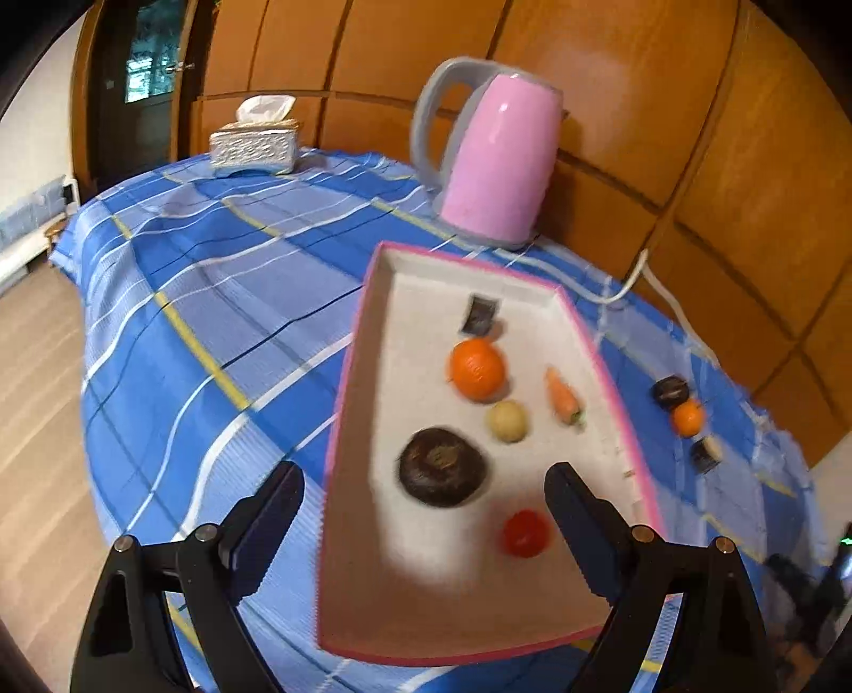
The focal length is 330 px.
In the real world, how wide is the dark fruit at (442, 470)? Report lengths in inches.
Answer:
about 1.6 inches
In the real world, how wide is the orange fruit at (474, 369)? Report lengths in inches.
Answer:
about 1.5 inches
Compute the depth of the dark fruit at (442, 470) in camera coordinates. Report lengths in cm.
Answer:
about 14.9 centimetres
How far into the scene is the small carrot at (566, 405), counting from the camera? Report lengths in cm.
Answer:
about 21.3 centimetres
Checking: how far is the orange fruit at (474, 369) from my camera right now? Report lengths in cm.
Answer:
about 19.6 centimetres
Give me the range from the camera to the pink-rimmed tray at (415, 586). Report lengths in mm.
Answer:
about 129 millimetres
